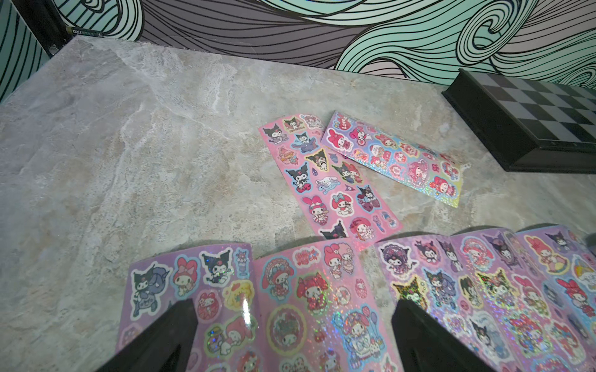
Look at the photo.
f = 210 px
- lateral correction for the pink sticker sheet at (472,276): right
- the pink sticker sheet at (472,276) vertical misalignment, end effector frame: down: 7 centimetres
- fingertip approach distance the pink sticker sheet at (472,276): 8 centimetres
